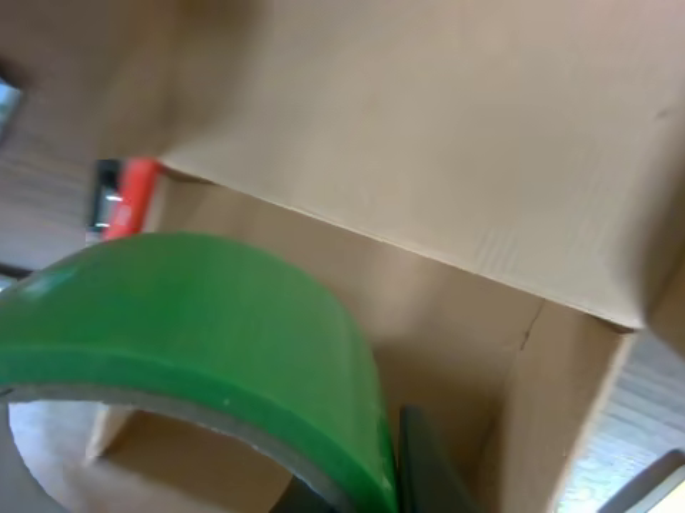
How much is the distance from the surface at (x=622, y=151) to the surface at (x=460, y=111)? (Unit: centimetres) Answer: Roughly 5.6 cm in a straight line.
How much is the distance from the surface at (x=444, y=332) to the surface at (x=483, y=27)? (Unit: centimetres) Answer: Roughly 17.5 cm in a straight line.
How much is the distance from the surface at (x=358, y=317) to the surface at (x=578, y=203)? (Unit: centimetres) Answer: Roughly 15.5 cm in a straight line.
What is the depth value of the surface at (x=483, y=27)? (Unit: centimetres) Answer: Roughly 14.7 cm from the viewpoint.
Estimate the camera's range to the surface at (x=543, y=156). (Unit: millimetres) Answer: Somewhere near 153 mm.
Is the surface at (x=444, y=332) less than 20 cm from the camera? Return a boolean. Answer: false
